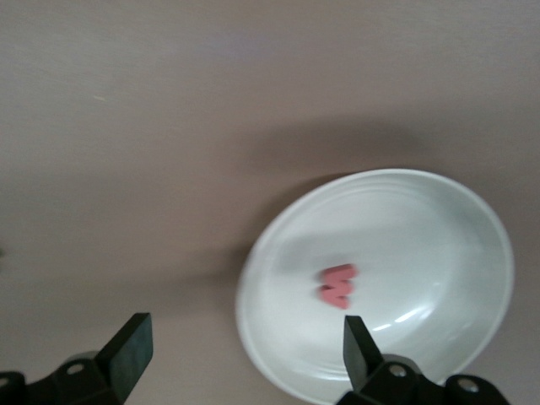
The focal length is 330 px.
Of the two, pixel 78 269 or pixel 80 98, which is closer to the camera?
pixel 80 98

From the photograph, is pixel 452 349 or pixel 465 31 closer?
pixel 465 31

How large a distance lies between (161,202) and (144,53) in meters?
0.094

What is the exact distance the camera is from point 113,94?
20.2 cm

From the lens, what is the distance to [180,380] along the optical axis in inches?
10.77

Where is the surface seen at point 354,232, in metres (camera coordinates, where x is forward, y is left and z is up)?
(0.236, -0.060, -0.021)

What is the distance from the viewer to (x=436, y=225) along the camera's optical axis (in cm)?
23.7

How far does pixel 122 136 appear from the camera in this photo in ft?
0.690

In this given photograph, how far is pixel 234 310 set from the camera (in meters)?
0.255

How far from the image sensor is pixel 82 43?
0.192 meters

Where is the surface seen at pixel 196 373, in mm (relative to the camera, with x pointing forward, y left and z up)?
(272, 64, -142)

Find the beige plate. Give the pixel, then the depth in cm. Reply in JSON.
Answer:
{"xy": [472, 229], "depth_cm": 23.0}

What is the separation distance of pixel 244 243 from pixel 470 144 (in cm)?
17.4

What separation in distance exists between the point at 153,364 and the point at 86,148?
7.07 inches

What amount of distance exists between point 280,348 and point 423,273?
0.125 m

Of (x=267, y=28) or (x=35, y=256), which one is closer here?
(x=267, y=28)

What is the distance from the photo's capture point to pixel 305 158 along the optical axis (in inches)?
8.74

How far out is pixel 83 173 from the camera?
216mm
